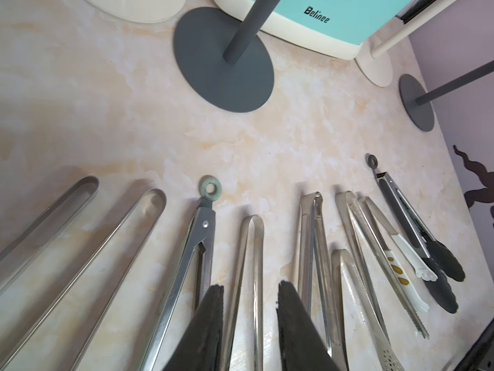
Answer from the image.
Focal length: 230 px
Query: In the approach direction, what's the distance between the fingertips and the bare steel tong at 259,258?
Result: About 11.9 centimeters
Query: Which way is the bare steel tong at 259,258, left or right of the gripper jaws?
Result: Right
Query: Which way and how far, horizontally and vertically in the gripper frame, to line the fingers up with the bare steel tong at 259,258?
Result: Right: 1.2 centimeters and down: 10.8 centimeters
